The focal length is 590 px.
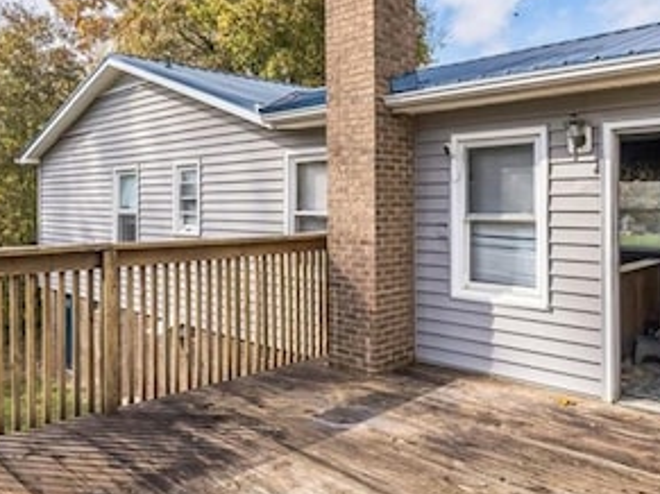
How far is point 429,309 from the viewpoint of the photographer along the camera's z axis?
18.0 feet

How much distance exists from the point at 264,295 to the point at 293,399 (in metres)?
1.03

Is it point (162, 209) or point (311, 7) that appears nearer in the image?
point (162, 209)

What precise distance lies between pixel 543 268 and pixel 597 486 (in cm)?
193

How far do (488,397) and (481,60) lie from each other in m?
3.13

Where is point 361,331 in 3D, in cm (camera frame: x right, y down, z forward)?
(30, 73, 533)

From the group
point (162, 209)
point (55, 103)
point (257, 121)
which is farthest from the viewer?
point (55, 103)

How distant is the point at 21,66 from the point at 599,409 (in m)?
16.4

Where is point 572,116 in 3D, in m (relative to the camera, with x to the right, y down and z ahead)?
(1.89, -1.02, 4.36)

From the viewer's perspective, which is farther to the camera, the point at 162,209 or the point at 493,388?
the point at 162,209

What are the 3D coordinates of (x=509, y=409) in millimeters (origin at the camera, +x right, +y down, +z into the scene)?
(1303, 1146, 4283)

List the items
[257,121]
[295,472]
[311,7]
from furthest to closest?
[311,7] > [257,121] > [295,472]

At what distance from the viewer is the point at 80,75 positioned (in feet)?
55.3

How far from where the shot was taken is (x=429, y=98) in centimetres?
475

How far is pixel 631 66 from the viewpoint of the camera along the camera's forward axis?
3649 mm

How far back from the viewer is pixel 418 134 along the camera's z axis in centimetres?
541

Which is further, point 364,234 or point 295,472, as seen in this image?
point 364,234

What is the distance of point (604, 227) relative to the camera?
14.1 ft

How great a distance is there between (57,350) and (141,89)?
20.0 ft

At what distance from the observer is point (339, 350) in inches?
219

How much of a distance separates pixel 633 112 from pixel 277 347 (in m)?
3.56

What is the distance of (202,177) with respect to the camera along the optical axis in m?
8.36

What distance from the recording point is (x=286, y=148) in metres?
6.95
